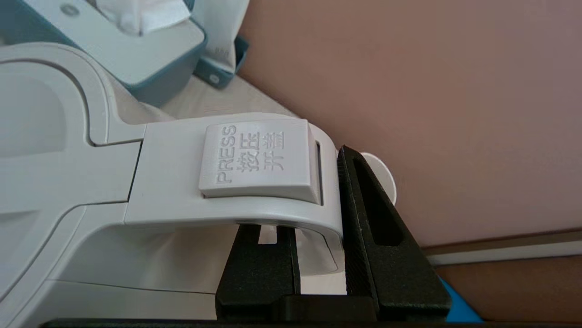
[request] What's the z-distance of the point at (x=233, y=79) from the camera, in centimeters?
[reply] 42.9 centimeters
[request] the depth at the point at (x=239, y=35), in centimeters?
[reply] 38.9 centimeters
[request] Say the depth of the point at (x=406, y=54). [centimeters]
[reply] 35.5 centimeters
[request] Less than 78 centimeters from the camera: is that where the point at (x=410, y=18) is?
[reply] Yes
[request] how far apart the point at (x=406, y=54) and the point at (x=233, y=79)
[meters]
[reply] 0.237 meters
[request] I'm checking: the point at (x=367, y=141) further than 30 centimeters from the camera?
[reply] Yes
